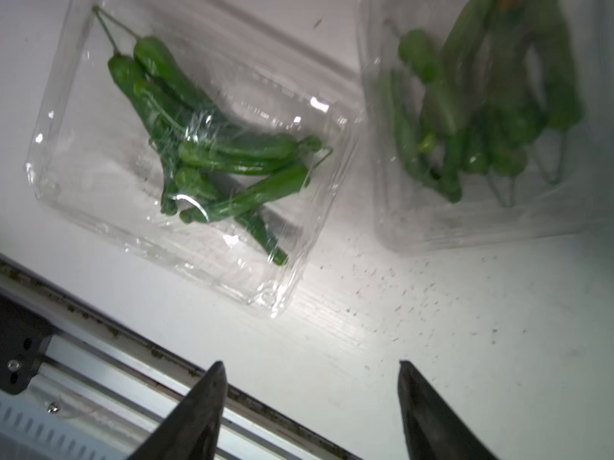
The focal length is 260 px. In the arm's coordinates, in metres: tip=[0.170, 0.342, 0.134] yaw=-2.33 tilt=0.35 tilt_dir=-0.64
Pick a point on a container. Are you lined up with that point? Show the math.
Container: pixel (94, 168)
Going straight down, the gripper lands at: (320, 274)
Offset right in the picture ≈ -0.189 m
Offset up in the picture ≈ 0.081 m
Picture right, in the arm's axes = (cos(yaw), sin(yaw)) = (cos(-2.33), sin(-2.33)) = (-0.688, -0.725)
Picture up, in the arm's axes = (-sin(yaw), cos(yaw)) = (0.725, -0.688)
Move = offset right * picture right + offset up * picture up = -0.189 * (-0.688, -0.725) + 0.081 * (0.725, -0.688) = (0.189, 0.081) m
Goal = tip + move = (0.170, 0.342) + (0.189, 0.081) = (0.359, 0.423) m
Distance to move = sqrt(0.189^2 + 0.081^2) = 0.206 m
Lined up (within 0.02 m)? 0.206 >= 0.02, so no
